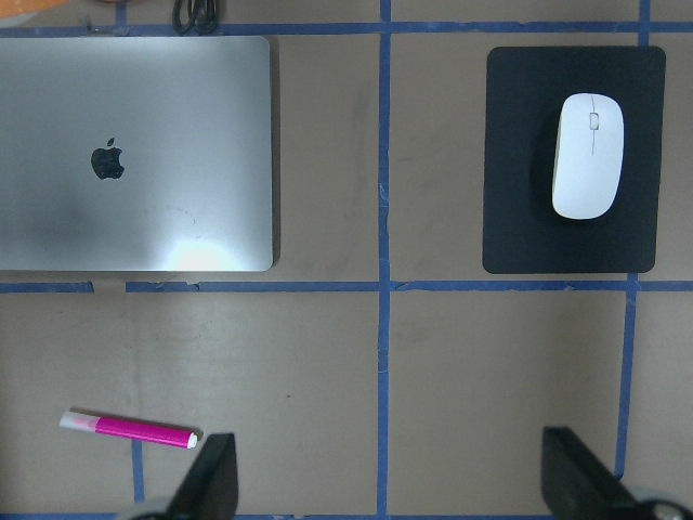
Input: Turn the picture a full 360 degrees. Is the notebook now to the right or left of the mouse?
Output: Left.
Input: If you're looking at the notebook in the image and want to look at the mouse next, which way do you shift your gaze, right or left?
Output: Right.
